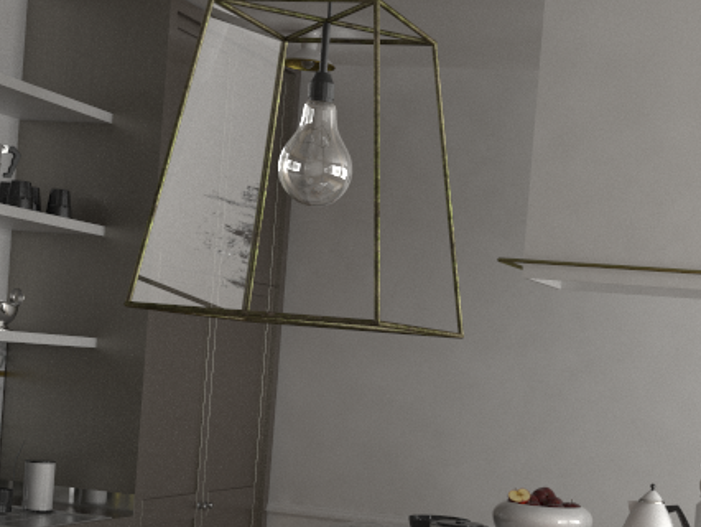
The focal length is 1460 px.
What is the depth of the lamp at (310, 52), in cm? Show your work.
Edge pixels: (285, 63), (338, 62)
True size ~ 18.6 cm
Apparent size = sqrt((338 - 285)**2 + (63 - 62)**2) = 53 px
Depth = focal length * true size / apparent size = 1460 * 18.6 / 53 = 512.4 cm
